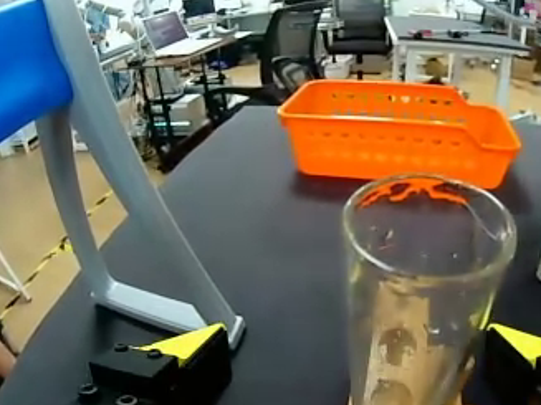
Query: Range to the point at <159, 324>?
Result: 11.2in
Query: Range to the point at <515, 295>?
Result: 9.5in
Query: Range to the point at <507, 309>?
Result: 9.2in
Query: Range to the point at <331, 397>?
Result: 8.4in
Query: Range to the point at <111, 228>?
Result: 71.8in
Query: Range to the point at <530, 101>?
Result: 102.7in
